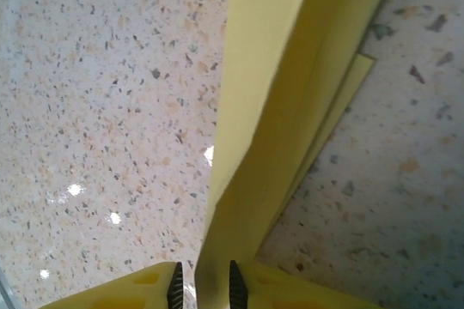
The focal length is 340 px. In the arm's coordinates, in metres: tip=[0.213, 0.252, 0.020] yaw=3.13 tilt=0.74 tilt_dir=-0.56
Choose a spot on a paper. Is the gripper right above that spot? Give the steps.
Paper: pixel (286, 99)
Where the gripper would land: (225, 266)
Error right in the picture: about 0.019 m
Error up in the picture: about 0.049 m
Picture right, in the arm's axes = (cos(yaw), sin(yaw)) = (cos(3.13), sin(3.13)) = (-1.000, 0.012)
Picture up, in the arm's axes = (-sin(yaw), cos(yaw)) = (-0.012, -1.000)
Move = error right * picture right + error up * picture up = 0.019 * (-1.000, 0.012) + 0.049 * (-0.012, -1.000) = (-0.020, -0.049) m
Goal = tip + move = (0.213, 0.252) + (-0.020, -0.049) = (0.193, 0.203) m
Distance to move = sqrt((-0.020)^2 + (-0.049)^2) = 0.053 m
Lined up (within 0.02 m)? 0.053 >= 0.02, so no
